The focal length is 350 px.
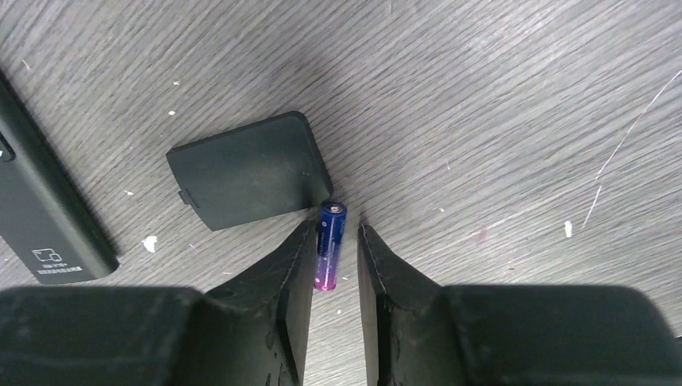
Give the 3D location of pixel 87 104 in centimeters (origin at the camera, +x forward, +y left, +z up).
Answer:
(12.8, 9.5, 3.4)

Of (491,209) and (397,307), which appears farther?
(491,209)

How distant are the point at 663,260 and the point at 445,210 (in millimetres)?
100

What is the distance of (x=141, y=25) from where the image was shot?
0.113 m

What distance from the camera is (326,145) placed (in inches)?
5.17

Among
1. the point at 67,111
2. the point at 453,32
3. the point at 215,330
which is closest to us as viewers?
the point at 215,330

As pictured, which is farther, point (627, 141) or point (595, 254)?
point (595, 254)

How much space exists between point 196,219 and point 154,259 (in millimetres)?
36

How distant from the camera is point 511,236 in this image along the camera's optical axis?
0.148m

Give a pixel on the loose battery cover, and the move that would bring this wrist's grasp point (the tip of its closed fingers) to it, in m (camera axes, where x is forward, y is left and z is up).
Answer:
(241, 170), offset (-0.017, 0.035, 0.026)

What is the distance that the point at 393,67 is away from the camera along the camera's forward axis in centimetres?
11.6

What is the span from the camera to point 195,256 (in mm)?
164

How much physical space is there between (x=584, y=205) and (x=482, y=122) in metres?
0.058

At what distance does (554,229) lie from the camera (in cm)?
14.4

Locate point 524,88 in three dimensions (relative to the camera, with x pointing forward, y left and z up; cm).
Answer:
(11.7, -6.1, 3.6)

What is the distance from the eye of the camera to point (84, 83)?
124mm

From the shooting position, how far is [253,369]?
60 millimetres

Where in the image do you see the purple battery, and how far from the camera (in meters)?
(330, 249), 0.147 meters
